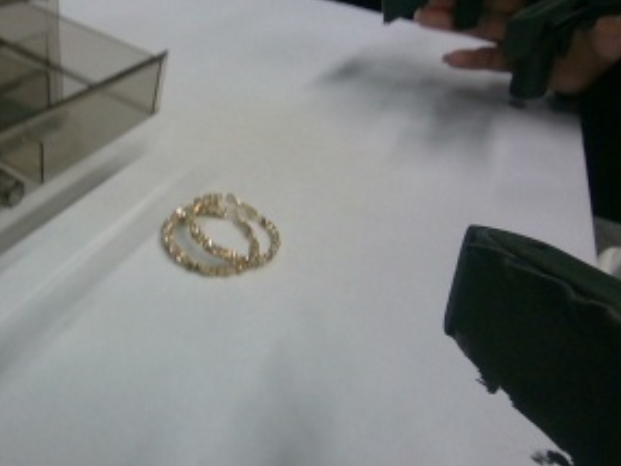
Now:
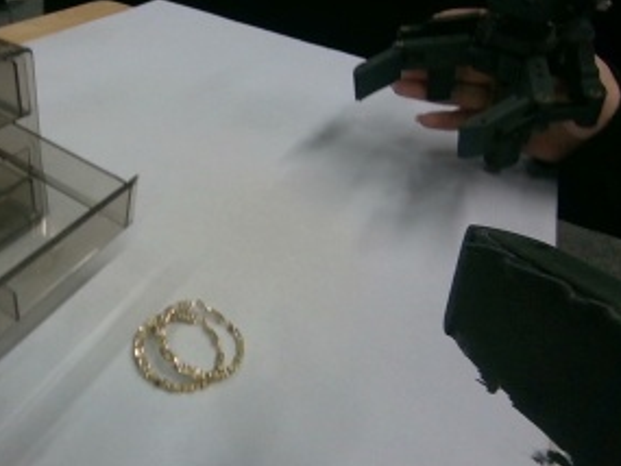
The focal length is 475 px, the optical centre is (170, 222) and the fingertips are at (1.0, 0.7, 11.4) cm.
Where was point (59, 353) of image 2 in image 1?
[81, 240]
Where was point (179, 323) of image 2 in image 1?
[208, 216]
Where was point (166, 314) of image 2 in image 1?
[195, 205]
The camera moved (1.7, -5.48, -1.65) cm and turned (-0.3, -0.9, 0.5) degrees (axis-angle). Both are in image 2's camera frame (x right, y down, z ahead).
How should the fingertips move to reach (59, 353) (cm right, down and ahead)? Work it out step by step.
Match in image 1: (81, 240)
Lens distortion: small
Corrected for the turn = (81, 240) rotated by (0.3, 0.9, -0.5) degrees = (89, 238)
Shift in y = 238 - 353 = -115 px
Pixels from centre = 238 - 222 = 16 px
Depth = (focal length * move down - pixels from centre * move ahead) / shift = (475 * (-5.48) - 16 * (-1.65)) / (-115) = (-2603 - (-26.4)) / (-115) = -2576.6 / (-115) = 22.4 cm
Right of the camera = (x - centre x) * depth / focal length = (59 - 170) * 22.4 / 475 = -5.2 cm
Down from the camera = (y - centre y) * depth / focal length = (353 - 222) * 22.4 / 475 = 6.2 cm
Offset = (right, down, depth) - fingertips = (-5.2, 6.2, 22.4) - (1.0, 0.7, 11.4) = (-6.2, 5.5, 11.0) cm
Would the fingertips close on that exact spot? no
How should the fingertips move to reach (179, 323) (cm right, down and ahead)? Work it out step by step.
Match in image 1: (208, 216)
Lens distortion: small
Corrected for the turn = (208, 216) rotated by (0.3, 0.9, -0.5) degrees = (215, 213)
Shift in y = 213 - 323 = -110 px
Pixels from centre = 213 - 222 = -9 px
Depth = (focal length * move down - pixels from centre * move ahead) / shift = (475 * (-5.48) - (-9) * (-1.65)) / (-110) = (-2603 - 14.85) / (-110) = -2617.85 / (-110) = 23.8 cm
Right of the camera = (x - centre x) * depth / focal length = (179 - 170) * 23.8 / 475 = 0.5 cm
Down from the camera = (y - centre y) * depth / focal length = (323 - 222) * 23.8 / 475 = 5.1 cm
Offset = (right, down, depth) - fingertips = (0.5, 5.1, 23.8) - (1.0, 0.7, 11.4) = (-0.5, 4.4, 12.4) cm
Would the fingertips close on that exact spot? no
